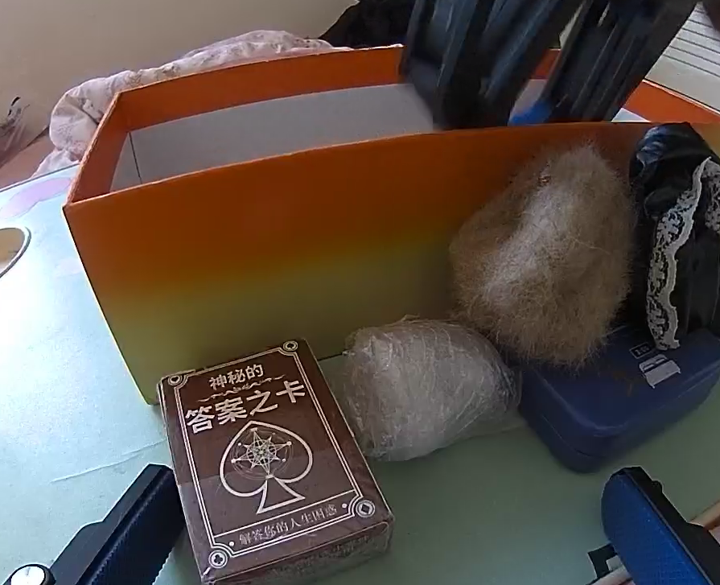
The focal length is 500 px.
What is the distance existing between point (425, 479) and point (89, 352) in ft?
0.415

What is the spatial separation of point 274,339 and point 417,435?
5.0 centimetres

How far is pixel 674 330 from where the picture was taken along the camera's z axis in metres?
0.118

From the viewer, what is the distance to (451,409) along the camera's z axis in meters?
0.110

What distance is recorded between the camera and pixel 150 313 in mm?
116

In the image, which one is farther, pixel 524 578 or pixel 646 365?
pixel 646 365

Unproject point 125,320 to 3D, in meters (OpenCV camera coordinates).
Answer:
(-0.059, 0.006, 0.115)

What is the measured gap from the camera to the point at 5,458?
0.123m

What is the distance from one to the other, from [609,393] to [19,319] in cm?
22.3

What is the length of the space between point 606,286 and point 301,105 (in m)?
0.165

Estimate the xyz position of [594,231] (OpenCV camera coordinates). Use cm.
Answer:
(5.3, -1.5, 10.3)

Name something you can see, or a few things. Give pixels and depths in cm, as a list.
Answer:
- blue case (620, 396): 11.1 cm
- brown card deck (274, 467): 9.9 cm
- tan furry ball (544, 258): 10.0 cm
- orange box (265, 241): 11.4 cm

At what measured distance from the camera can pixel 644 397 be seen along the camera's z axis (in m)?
0.110

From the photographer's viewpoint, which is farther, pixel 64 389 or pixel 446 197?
pixel 64 389

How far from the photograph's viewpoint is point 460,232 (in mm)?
127

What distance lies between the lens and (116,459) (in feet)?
0.409

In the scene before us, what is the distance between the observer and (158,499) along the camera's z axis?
95mm

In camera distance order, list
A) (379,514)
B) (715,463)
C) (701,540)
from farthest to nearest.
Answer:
1. (715,463)
2. (379,514)
3. (701,540)
